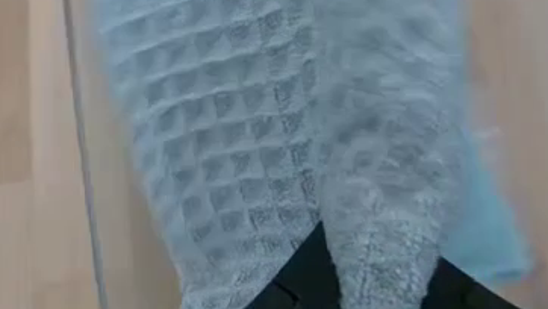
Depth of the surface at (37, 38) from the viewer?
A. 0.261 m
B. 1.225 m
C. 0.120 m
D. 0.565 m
A. 0.261 m

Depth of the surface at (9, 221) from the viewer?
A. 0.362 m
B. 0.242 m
B. 0.242 m

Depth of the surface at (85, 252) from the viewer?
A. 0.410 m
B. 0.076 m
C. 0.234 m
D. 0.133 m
C. 0.234 m

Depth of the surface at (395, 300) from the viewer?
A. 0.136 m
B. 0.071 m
B. 0.071 m

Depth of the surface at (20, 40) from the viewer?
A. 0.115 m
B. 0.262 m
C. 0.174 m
B. 0.262 m

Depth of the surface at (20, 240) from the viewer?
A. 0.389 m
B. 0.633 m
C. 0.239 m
C. 0.239 m

